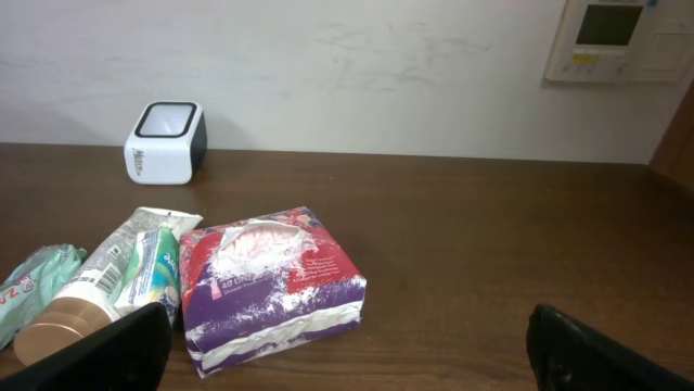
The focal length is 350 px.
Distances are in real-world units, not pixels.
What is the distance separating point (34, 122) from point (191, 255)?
55.1 centimetres

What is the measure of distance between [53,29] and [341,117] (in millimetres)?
461

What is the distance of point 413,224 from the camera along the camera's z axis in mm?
446

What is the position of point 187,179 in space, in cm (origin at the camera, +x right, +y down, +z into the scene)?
(-22.5, -2.1, 50.4)

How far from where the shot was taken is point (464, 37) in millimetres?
544

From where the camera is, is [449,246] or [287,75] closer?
[449,246]

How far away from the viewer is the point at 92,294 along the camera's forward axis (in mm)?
250

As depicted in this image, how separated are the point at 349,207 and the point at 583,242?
0.961 ft

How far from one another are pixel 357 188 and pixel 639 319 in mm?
346

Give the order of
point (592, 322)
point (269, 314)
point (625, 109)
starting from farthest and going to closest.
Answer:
point (625, 109) > point (592, 322) > point (269, 314)

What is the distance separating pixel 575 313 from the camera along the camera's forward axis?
0.325 meters

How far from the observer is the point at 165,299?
0.266 metres

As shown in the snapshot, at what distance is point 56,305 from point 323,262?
185 millimetres

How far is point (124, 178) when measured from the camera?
0.519 meters

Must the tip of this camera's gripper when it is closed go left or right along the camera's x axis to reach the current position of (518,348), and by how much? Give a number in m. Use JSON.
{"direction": "right", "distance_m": 0.145}

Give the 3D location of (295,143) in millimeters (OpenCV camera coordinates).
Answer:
(-86, -89, 629)

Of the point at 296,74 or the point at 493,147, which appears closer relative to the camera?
the point at 296,74

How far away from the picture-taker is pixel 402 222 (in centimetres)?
44.7

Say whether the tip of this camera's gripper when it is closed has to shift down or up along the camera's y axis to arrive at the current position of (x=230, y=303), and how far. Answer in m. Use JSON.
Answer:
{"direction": "down", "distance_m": 0.041}

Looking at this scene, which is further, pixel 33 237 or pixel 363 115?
pixel 363 115

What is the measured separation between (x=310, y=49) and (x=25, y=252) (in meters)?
0.444

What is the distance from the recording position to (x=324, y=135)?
0.621 metres

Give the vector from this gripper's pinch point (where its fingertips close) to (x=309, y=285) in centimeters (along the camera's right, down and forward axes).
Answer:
(-2.5, 3.3, 16.7)

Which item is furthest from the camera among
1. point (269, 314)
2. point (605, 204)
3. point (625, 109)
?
point (625, 109)

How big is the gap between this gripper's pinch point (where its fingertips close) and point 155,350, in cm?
4.8

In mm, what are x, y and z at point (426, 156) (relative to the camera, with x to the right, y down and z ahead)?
(150, -67, 636)

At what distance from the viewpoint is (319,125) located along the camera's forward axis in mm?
612
